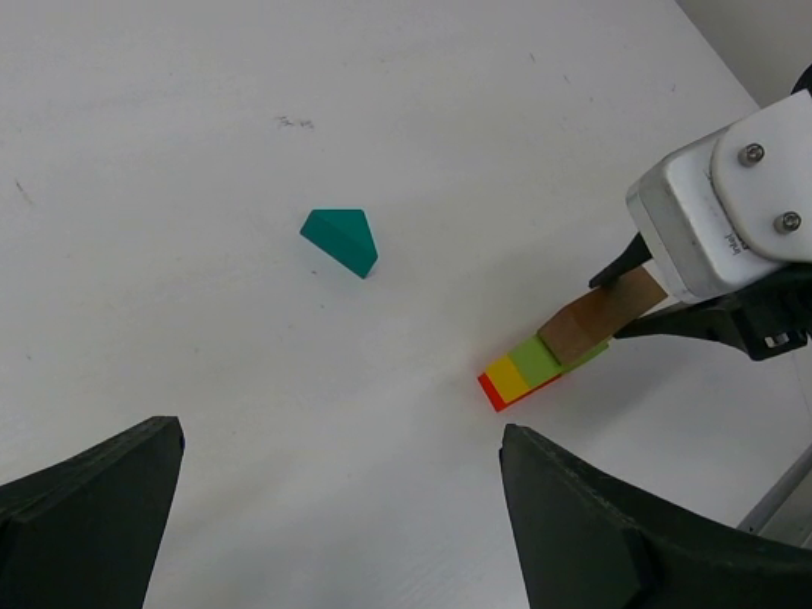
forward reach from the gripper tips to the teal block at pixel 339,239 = 200 millimeters
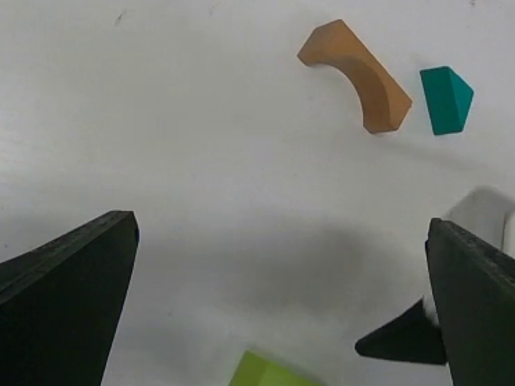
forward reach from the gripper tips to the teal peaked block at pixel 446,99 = 195 millimeters
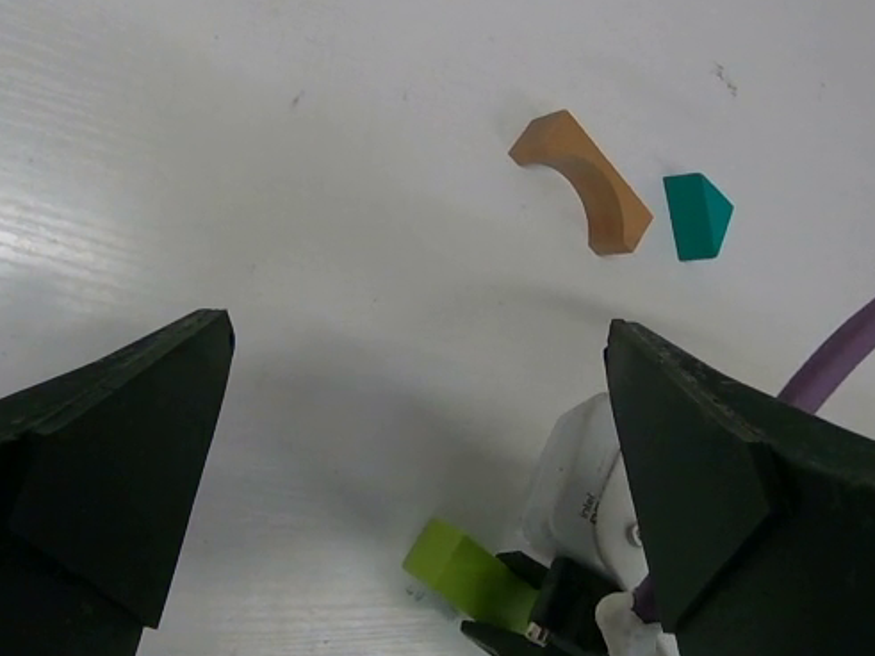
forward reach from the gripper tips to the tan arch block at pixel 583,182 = 167 millimeters
